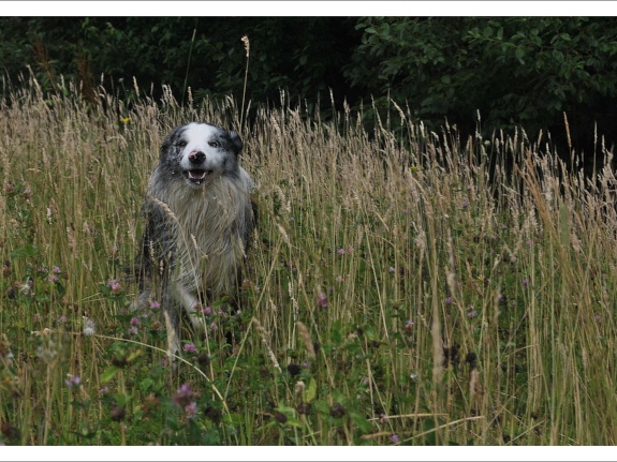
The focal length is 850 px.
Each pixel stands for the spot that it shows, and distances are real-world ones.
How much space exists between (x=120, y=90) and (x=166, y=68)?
1.26 m

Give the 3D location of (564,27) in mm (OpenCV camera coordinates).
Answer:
(2071, -1646, 6913)

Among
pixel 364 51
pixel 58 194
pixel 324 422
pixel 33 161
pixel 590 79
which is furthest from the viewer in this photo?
pixel 364 51

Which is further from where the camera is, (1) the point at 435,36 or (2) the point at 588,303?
(1) the point at 435,36

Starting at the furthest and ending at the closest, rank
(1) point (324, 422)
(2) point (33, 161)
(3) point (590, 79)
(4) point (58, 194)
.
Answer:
(3) point (590, 79), (2) point (33, 161), (4) point (58, 194), (1) point (324, 422)

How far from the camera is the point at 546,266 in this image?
3.74 metres

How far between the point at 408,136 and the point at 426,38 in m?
0.93

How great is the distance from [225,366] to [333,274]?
2.57 ft

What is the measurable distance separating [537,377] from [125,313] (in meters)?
1.39

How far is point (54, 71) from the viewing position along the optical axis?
1054cm

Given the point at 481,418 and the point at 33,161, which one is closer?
the point at 481,418

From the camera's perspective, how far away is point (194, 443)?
2.25 metres

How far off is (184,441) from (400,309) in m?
0.91

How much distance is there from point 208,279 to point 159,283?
344 mm

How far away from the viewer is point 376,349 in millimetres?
3194

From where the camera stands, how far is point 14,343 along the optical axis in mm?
3357

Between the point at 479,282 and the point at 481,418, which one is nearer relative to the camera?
the point at 481,418

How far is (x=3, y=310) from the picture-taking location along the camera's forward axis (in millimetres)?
3465

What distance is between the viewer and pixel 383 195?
5118 mm

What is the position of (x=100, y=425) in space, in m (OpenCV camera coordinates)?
(-0.63, 0.59, 2.59)

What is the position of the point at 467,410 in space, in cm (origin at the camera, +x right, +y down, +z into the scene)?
(47, 52, 251)

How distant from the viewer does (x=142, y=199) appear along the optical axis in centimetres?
473

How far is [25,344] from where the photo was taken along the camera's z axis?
318 cm
